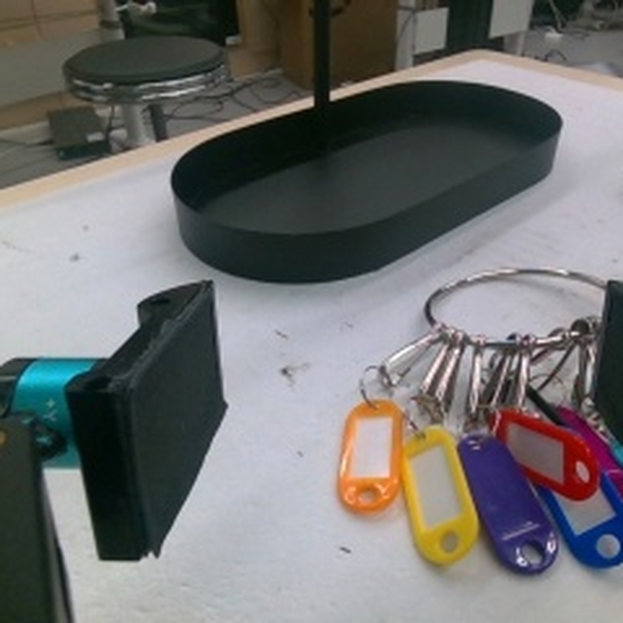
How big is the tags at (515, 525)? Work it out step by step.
Real size: about 4.8 cm
Opposite edges: (472, 438), (540, 573)
Size in the image = sqrt((540 - 472)^2 + (573 - 438)^2) = 151 px
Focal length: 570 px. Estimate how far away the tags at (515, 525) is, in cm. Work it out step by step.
Depth = focal length * real size / size in the image = 570 * 4.8 / 151 = 18.1 cm
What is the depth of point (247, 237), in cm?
27.8
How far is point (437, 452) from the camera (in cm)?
19.7
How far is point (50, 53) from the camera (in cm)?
158.7
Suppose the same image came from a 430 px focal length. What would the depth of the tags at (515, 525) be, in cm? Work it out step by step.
Depth = focal length * real size / size in the image = 430 * 4.8 / 151 = 13.7 cm
